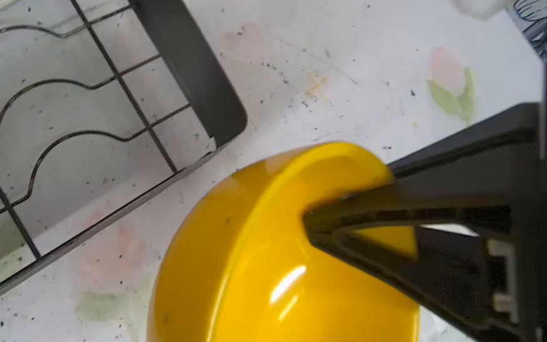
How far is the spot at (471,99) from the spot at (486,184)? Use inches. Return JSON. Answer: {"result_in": 13}
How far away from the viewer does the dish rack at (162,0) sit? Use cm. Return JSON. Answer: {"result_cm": 23}
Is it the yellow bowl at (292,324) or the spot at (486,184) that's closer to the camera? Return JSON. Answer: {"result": "spot at (486,184)"}
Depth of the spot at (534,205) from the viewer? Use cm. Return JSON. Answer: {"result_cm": 11}
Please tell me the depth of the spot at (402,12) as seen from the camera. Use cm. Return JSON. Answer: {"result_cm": 41}
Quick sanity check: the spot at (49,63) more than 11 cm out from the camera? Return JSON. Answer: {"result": true}
